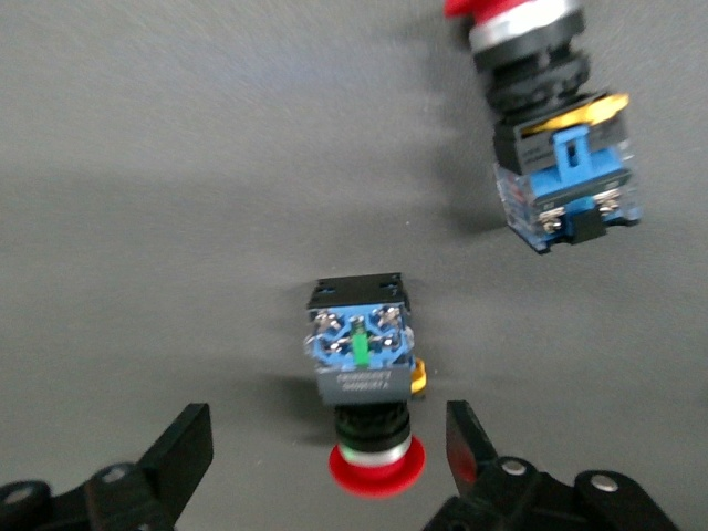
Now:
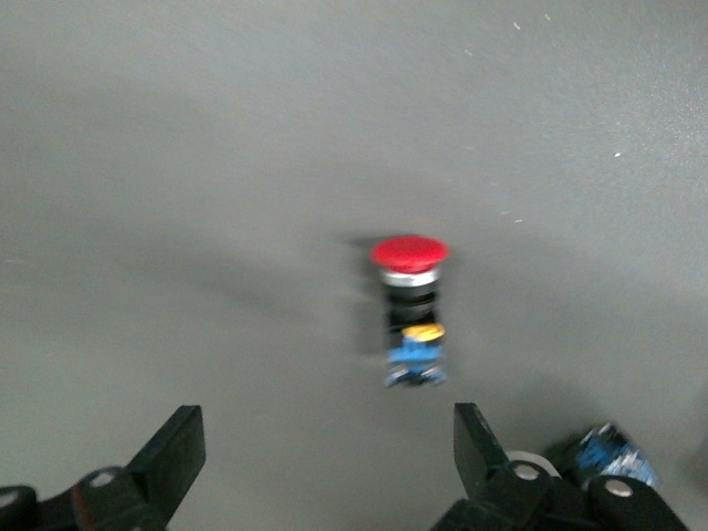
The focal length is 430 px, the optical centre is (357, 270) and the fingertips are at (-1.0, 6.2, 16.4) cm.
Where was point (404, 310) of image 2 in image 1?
[534, 85]
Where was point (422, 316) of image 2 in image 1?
[576, 90]
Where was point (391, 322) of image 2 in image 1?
[511, 126]
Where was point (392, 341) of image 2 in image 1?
[525, 157]
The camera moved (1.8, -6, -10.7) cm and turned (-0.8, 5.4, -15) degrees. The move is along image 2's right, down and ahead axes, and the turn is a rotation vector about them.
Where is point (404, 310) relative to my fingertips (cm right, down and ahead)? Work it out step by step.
In image 1: (534, 85)
Lens distortion: small
Without the rotation = (534, 85) rotated by (0.8, -5.4, 15) degrees = (530, 130)
Parallax in y = 130 - 310 = -180 px
Pixels from centre = 130 - 270 = -140 px
Depth = (focal length × move down - pixels from centre × move ahead) / parallax = (430 × (-6) - (-140) × (-10.7)) / (-180) = (-2580 - 1498) / (-180) = -4078 / (-180) = 22.7 cm
Right of the camera = (x - centre x) × depth / focal length = (404 - 357) × 22.7 / 430 = 2.5 cm
Down from the camera = (y - centre y) × depth / focal length = (310 - 270) × 22.7 / 430 = 2.1 cm
Offset = (right, down, depth) - fingertips = (2.5, 2.1, 22.7) - (-1.0, 6.2, 16.4) = (3.5, -4.1, 6.3) cm
Between the fingers? no
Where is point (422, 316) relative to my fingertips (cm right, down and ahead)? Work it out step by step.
In image 1: (576, 90)
Lens distortion: small
Without the rotation = (576, 90) rotated by (0.8, -5.4, 15) degrees = (566, 147)
Parallax in y = 147 - 316 = -169 px
Pixels from centre = 147 - 270 = -123 px
Depth = (focal length × move down - pixels from centre × move ahead) / parallax = (430 × (-6) - (-123) × (-10.7)) / (-169) = (-2580 - 1316.1) / (-169) = -3896.1 / (-169) = 23.1 cm
Right of the camera = (x - centre x) × depth / focal length = (422 - 357) × 23.1 / 430 = 3.5 cm
Down from the camera = (y - centre y) × depth / focal length = (316 - 270) × 23.1 / 430 = 2.5 cm
Offset = (right, down, depth) - fingertips = (3.5, 2.5, 23.1) - (-1.0, 6.2, 16.4) = (4.5, -3.7, 6.7) cm
Between the fingers? no
